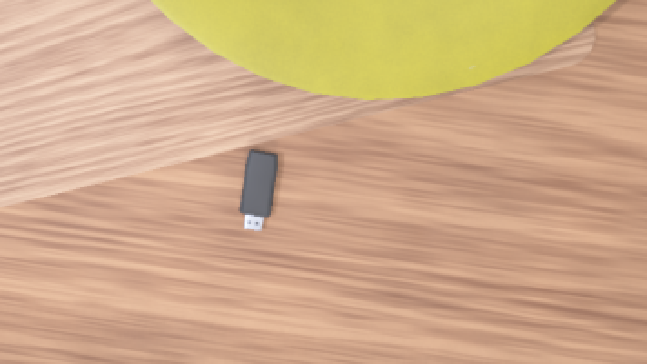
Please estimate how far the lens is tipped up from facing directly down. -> 15 deg
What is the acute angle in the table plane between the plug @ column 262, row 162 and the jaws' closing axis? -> 82 deg
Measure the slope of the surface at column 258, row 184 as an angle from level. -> 0 deg
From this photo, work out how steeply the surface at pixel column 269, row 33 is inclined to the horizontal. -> 9 deg
